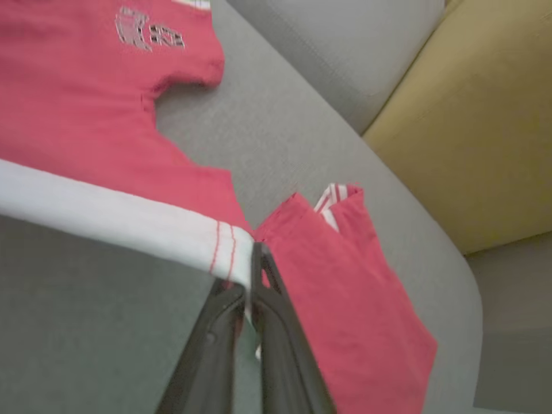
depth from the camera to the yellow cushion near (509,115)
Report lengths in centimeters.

approx. 41.5 cm

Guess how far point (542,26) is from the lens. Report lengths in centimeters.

approx. 38.4 cm

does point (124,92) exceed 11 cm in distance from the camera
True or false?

true

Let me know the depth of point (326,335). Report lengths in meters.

approx. 0.230 m

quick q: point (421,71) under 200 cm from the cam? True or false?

true

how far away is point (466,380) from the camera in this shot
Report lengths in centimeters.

approx. 35.9 cm

